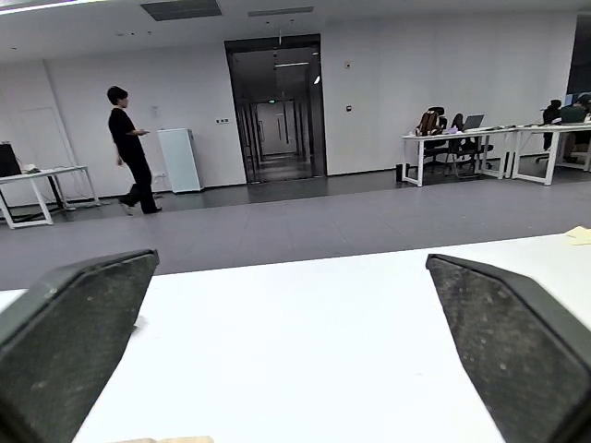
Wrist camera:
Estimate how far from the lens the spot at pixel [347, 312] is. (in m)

approx. 0.308 meters

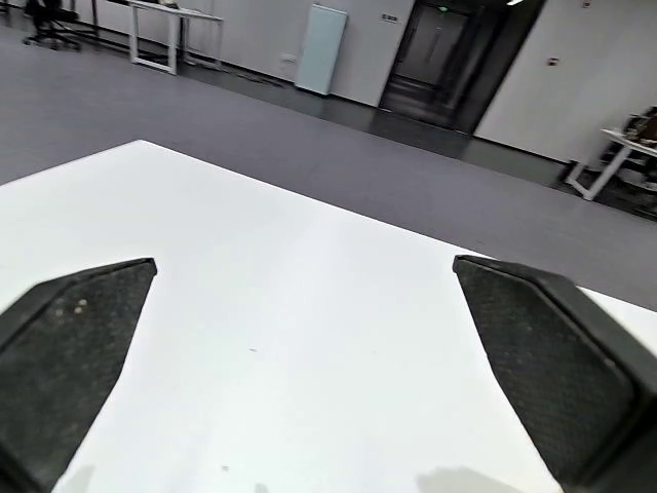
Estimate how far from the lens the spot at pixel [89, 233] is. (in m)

approx. 0.295 meters

